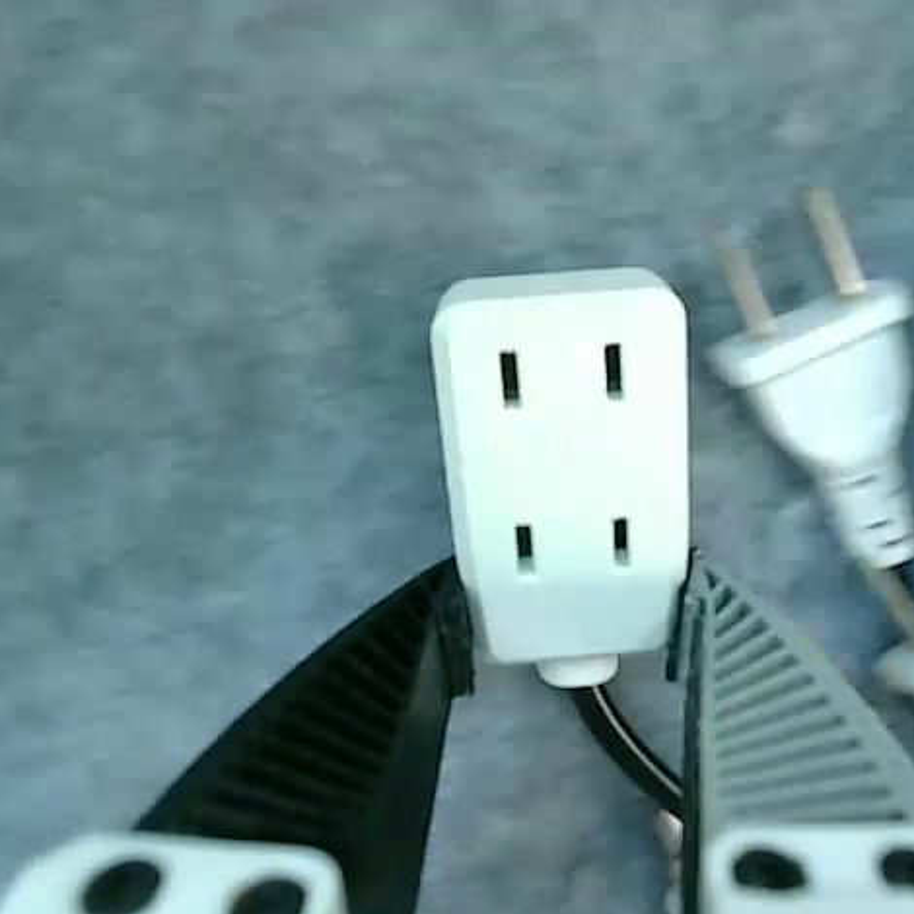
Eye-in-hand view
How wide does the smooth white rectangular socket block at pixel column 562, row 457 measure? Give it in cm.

3.2 centimeters

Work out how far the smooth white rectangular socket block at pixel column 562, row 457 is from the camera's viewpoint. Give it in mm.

117 millimeters

